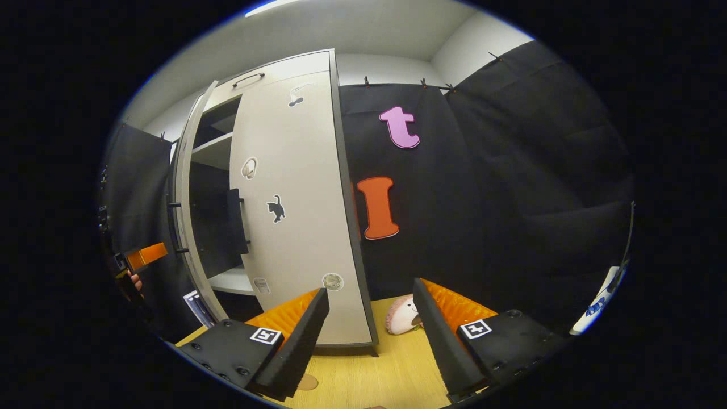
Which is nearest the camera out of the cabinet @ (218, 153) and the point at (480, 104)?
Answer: cabinet @ (218, 153)
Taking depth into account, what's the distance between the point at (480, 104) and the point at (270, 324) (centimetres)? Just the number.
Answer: 114.9
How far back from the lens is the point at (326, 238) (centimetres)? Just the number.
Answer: 33.4
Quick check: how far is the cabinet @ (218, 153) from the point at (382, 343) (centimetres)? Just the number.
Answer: 93.7
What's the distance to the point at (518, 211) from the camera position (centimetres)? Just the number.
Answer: 59.8
